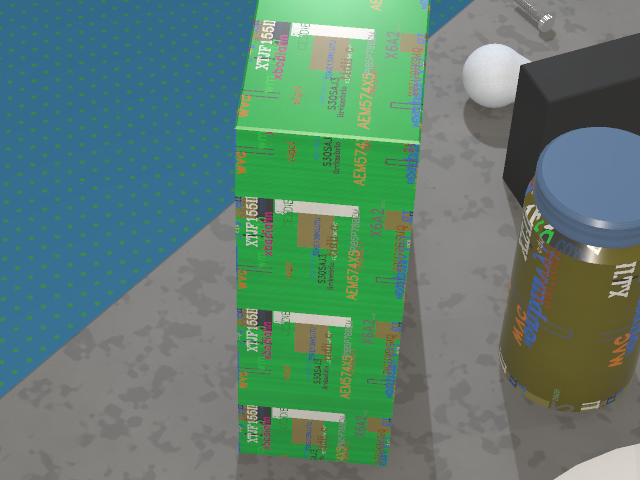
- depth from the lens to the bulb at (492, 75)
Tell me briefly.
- Maybe 83.6 centimeters.
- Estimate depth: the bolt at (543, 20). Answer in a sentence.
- That's 89.5 centimeters.
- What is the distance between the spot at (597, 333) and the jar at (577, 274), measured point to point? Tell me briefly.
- About 3.7 centimeters.
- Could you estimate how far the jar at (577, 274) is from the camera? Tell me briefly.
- Around 65.9 centimeters.
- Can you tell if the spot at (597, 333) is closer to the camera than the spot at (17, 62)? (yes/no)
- Yes.
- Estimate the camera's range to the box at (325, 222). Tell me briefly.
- Approximately 59.8 centimeters.
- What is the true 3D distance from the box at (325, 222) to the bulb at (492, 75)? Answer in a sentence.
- That's roughly 26.4 centimeters.
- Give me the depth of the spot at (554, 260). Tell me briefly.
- 66.1 centimeters.
